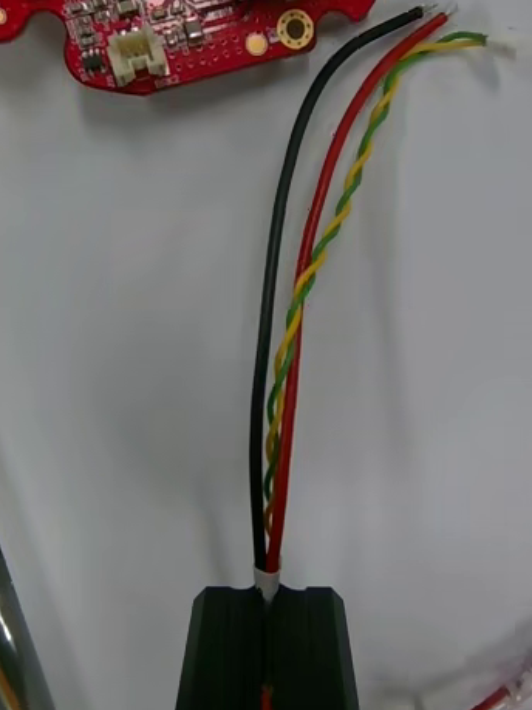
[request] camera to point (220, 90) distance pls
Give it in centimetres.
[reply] 10.4
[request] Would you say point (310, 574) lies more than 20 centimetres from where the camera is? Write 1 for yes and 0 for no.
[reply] 0
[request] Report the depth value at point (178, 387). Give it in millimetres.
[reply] 120
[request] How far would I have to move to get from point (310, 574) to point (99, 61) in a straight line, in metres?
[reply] 0.106
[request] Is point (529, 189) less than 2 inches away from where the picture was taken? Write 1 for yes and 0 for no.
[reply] 0
